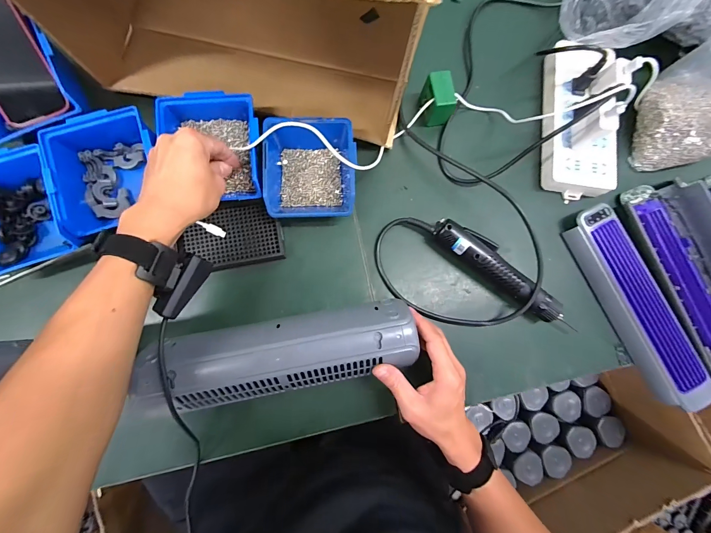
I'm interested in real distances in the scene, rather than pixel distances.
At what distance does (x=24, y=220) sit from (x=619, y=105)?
775mm

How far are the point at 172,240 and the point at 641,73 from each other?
2.093ft

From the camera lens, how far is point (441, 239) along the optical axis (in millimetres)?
424

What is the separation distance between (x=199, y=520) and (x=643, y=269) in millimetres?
760

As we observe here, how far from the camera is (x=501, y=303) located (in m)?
0.448

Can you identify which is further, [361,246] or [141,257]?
[361,246]

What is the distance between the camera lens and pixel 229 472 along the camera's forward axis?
1.669 ft

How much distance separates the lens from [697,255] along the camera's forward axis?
0.457 metres

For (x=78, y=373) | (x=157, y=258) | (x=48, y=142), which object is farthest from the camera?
(x=48, y=142)

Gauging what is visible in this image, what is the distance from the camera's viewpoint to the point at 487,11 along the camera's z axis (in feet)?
1.742

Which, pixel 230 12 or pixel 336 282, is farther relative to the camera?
pixel 230 12

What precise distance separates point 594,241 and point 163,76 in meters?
0.671

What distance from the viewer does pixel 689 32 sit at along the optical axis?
1.483ft

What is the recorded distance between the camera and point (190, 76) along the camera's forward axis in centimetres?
46.9

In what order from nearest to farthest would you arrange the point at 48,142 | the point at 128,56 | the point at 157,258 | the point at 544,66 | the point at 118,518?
the point at 157,258 → the point at 48,142 → the point at 128,56 → the point at 544,66 → the point at 118,518

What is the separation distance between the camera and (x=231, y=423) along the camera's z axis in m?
0.411

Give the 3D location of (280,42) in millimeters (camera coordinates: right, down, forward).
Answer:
(-122, -362, 501)

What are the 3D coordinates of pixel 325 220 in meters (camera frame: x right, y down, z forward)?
(-0.043, -0.065, 0.441)

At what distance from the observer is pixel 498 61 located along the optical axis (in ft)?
1.748

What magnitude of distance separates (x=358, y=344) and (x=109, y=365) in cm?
22.2

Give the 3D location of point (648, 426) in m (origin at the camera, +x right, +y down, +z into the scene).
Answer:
(0.775, 0.422, 0.819)

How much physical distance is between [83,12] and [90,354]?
0.446 meters

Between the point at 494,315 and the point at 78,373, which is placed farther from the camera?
the point at 494,315
